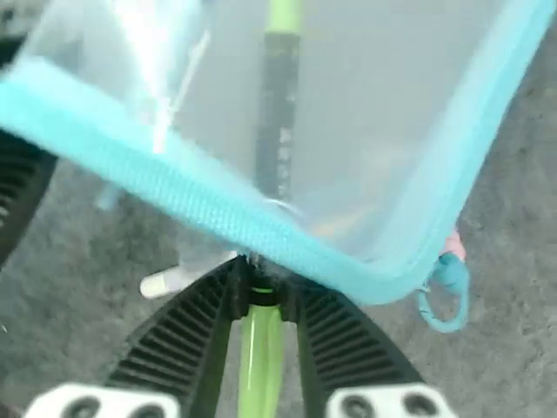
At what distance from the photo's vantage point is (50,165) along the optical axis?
9.8 centimetres

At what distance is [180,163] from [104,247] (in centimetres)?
13.3

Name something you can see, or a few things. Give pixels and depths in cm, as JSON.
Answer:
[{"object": "green pen", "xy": [259, 357], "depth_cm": 13.5}]

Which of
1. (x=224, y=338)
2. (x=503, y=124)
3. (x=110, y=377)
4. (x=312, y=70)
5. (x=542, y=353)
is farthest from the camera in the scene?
(x=542, y=353)

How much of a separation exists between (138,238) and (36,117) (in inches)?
4.93

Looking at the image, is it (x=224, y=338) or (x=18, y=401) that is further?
(x=18, y=401)

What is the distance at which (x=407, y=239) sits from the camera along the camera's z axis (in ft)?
0.425

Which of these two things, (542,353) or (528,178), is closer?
(528,178)

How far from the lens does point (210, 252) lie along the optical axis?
208 millimetres

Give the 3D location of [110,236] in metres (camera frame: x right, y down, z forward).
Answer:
(-0.092, 0.014, 0.204)

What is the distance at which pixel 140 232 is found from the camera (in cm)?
20.4

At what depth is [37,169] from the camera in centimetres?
9.5

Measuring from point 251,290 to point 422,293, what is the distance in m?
0.123

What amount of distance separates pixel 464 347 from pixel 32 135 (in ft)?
0.769

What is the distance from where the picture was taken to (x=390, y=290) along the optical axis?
121 mm

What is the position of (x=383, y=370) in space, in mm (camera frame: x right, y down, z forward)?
(21, 35, 85)

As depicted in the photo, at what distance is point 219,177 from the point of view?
104mm

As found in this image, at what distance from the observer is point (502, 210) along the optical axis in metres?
0.203
